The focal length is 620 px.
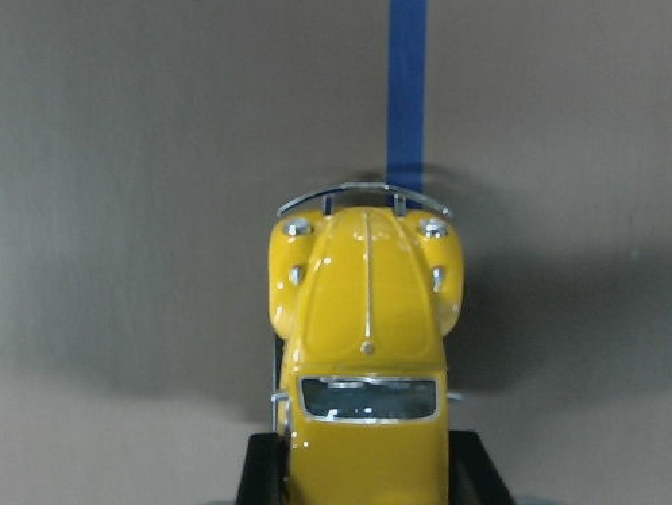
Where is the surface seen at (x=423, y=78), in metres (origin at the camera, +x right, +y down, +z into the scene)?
(0.024, -0.048, 0.172)

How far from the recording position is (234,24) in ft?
0.55

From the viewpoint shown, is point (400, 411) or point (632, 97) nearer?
point (400, 411)

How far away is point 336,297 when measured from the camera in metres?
0.14

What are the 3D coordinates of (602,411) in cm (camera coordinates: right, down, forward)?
(7.9, 4.7, 18.9)

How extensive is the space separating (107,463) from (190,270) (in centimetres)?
6.5

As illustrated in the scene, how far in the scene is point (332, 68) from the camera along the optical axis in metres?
0.17

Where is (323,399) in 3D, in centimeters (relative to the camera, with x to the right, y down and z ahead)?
(-0.3, 3.2, 13.6)

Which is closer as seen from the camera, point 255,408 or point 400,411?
point 400,411

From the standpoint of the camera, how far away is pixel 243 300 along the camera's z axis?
18.0cm

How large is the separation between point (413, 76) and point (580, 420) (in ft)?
0.37

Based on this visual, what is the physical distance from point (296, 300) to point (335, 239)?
0.057 feet

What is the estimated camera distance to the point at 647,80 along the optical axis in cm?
17.4

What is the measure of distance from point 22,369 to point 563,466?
0.16 m

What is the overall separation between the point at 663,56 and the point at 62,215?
0.17 m

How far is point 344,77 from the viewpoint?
0.17 metres

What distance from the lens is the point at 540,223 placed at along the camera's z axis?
7.06 inches

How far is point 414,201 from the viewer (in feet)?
0.58

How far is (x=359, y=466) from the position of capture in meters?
0.13

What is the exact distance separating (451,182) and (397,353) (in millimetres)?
59

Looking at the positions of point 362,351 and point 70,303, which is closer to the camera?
point 362,351
